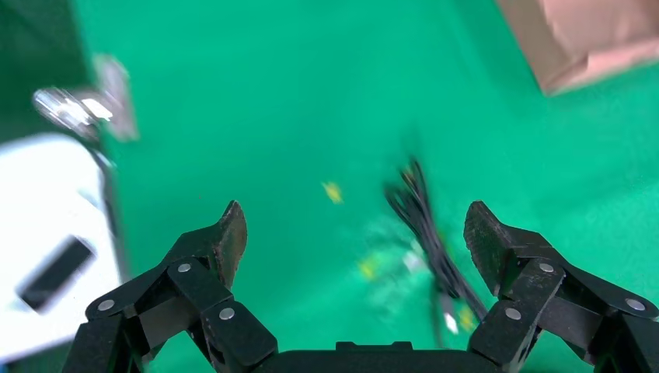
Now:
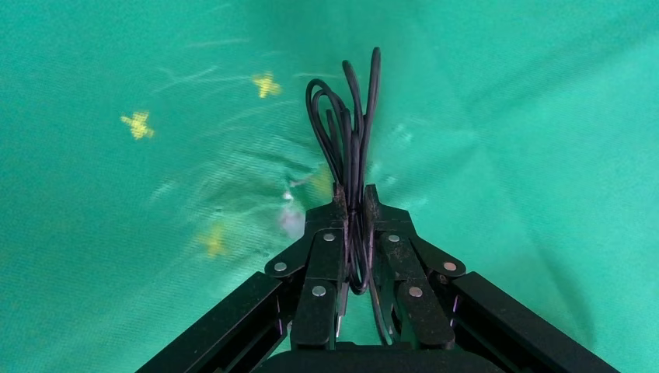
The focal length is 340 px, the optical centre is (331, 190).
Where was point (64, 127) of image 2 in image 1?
[289, 184]
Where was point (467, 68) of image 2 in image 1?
[535, 178]
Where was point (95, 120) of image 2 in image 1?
[307, 182]
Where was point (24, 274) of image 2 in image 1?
[258, 268]
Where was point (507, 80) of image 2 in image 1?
[562, 189]
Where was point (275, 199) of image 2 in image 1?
[404, 246]
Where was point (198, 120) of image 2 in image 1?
[364, 190]
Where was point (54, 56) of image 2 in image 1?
[289, 142]
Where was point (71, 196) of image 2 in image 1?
[288, 225]
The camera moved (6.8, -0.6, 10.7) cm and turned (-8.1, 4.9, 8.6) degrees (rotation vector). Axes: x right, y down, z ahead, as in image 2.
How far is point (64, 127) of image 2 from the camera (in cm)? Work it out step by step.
In image 1: (289, 184)
Lens distortion: small
With the camera's turn undone = (289, 184) rotated by (8.1, -4.9, -8.6) degrees = (254, 144)
Parallax in x = 254 - 64 = 190 px
Pixels from centre = 254 - 331 = -77 px
Depth = (focal length * move right - pixels from centre * move ahead) / parallax = (340 * 6.8 - (-77) * 10.7) / 190 = (2312 - (-823.9)) / 190 = 3135.9 / 190 = 16.5 cm
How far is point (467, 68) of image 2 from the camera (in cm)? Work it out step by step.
In image 1: (535, 178)
Lens distortion: small
With the camera's turn undone = (535, 178) rotated by (8.1, -4.9, -8.6) degrees = (494, 103)
Parallax in y = 103 - 68 = 35 px
Pixels from centre = 103 - 190 = -87 px
Depth = (focal length * move down - pixels from centre * move ahead) / parallax = (340 * (-0.6) - (-87) * 10.7) / 35 = (-204 - (-930.9)) / 35 = 726.9 / 35 = 20.8 cm
